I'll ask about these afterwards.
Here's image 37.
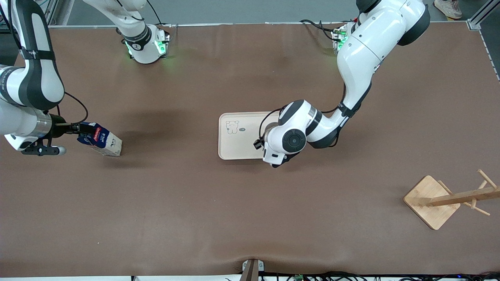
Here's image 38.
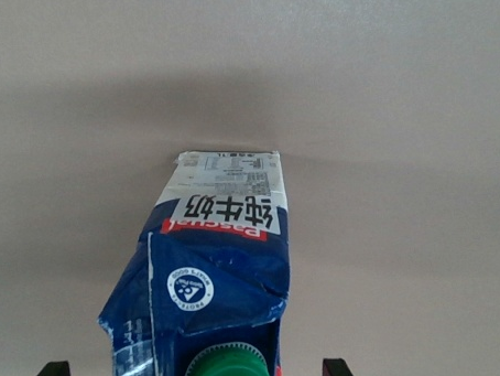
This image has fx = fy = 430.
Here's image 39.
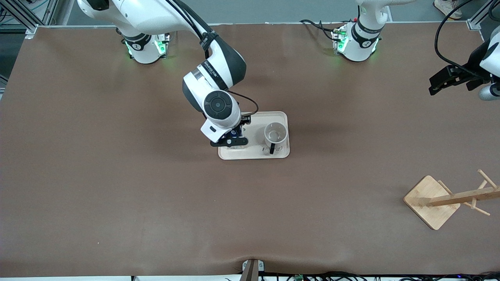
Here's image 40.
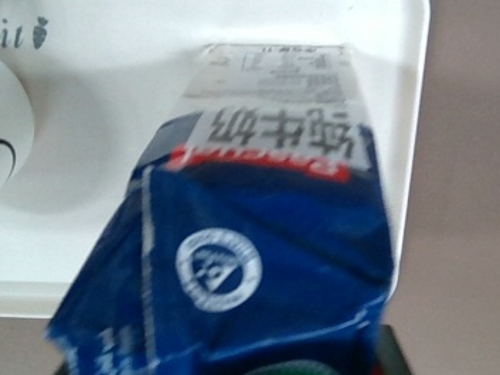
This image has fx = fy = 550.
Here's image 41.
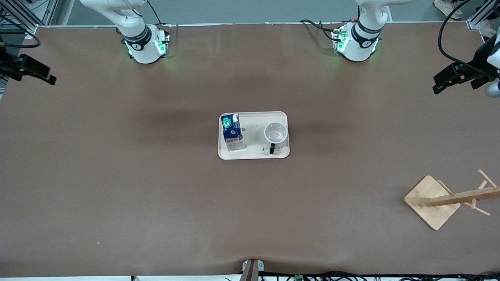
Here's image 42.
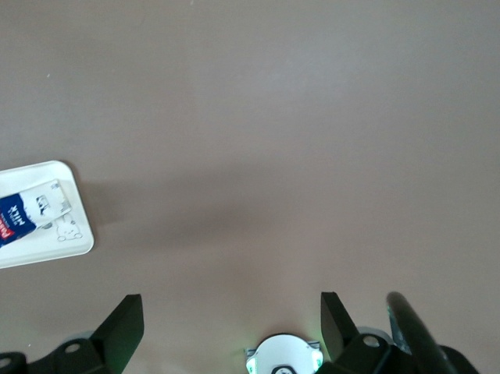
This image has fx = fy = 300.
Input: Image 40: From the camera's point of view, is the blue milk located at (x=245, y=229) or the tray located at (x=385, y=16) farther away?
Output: The tray lies farther out.
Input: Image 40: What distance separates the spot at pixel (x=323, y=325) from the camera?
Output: Maybe 10.4 centimeters.
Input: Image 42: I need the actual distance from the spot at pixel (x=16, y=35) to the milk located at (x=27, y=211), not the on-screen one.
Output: Looks like 35.0 centimeters.
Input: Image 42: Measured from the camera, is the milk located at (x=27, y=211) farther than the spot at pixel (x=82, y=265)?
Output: nope
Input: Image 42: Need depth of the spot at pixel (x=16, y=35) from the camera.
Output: Looks like 59.4 centimeters.
